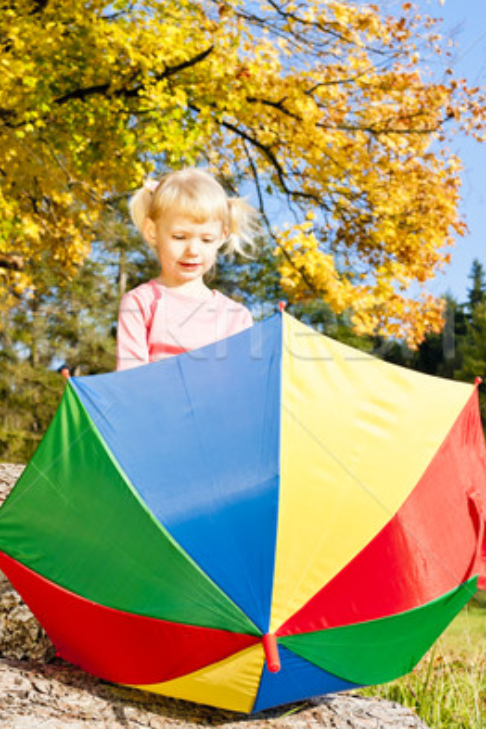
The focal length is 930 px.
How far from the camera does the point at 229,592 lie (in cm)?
262

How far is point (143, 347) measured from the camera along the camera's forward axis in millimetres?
3895

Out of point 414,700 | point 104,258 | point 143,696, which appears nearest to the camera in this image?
point 143,696

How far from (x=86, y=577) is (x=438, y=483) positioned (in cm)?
115

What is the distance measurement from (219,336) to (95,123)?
8.15 m

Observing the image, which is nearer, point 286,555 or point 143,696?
point 286,555

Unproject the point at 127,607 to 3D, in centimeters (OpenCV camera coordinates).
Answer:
(-34, 72, 277)

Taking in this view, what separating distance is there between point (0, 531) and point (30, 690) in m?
0.61

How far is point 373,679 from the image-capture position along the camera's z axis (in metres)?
3.02

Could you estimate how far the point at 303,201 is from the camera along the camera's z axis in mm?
12809

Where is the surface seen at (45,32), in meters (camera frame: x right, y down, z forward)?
(-2.23, -3.75, 10.23)

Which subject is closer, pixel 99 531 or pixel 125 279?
pixel 99 531

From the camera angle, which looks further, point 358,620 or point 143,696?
point 143,696

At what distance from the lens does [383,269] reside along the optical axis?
11975 mm

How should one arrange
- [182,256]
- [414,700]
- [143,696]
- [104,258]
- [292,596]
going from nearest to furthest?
1. [292,596]
2. [143,696]
3. [182,256]
4. [414,700]
5. [104,258]

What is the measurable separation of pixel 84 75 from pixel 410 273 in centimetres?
485

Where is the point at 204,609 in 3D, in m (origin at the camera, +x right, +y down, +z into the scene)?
(-0.11, 0.69, 2.64)

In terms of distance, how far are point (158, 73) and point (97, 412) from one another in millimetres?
8589

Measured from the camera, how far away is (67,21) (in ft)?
37.0

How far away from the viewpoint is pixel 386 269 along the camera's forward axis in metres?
12.0

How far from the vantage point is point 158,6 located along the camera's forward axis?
10.7 m

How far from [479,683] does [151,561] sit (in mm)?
2734

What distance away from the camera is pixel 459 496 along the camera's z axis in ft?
10.2
